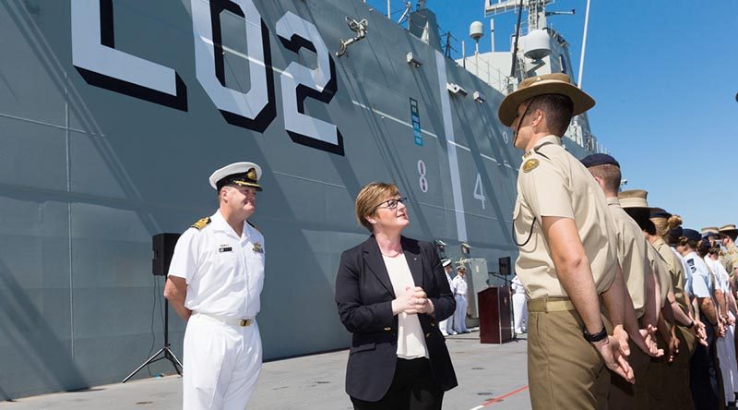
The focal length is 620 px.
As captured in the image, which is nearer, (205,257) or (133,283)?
(205,257)

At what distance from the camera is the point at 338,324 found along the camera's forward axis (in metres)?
10.9

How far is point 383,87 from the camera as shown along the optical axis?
13.1m

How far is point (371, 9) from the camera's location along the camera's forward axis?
13195 millimetres

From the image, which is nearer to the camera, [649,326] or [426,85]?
[649,326]

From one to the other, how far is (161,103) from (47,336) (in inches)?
128

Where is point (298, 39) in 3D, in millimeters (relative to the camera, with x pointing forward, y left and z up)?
(10859, 1244, 2918)

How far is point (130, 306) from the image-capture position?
24.6ft

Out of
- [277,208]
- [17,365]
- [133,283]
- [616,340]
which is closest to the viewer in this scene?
[616,340]

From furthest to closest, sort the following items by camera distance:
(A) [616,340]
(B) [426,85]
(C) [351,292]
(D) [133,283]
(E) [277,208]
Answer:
1. (B) [426,85]
2. (E) [277,208]
3. (D) [133,283]
4. (C) [351,292]
5. (A) [616,340]

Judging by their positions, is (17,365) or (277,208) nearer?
(17,365)

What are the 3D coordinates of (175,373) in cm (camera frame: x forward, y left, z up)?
(788, 247, -215)

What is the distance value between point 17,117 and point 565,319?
6.42m

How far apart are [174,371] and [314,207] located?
382cm

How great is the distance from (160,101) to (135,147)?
789mm

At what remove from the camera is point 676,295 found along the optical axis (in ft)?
13.1

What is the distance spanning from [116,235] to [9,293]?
1.42 metres

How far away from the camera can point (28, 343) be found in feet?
20.9

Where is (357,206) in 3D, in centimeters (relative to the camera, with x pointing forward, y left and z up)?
(299, 6, -1)

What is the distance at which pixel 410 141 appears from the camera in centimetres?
1392

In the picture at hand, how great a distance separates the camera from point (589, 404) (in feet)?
6.78

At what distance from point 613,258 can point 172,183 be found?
695cm

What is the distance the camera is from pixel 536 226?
225cm
